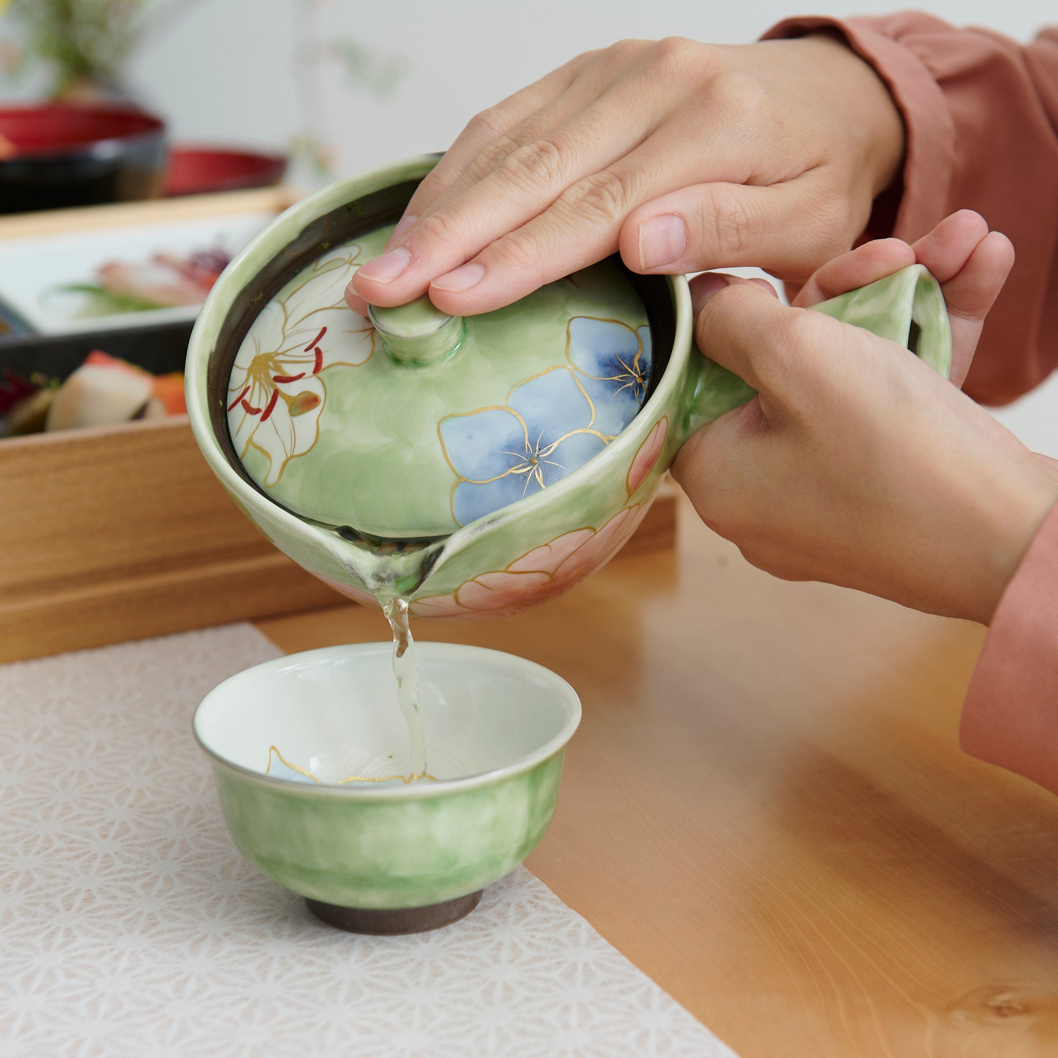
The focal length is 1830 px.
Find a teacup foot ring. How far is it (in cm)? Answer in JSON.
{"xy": [395, 916], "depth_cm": 41.6}
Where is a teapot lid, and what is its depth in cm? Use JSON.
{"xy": [430, 397], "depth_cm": 41.3}
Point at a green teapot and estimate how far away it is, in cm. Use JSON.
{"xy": [461, 409], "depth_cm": 41.1}
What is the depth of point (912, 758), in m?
0.491
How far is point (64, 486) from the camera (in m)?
0.568
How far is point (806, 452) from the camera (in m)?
0.428
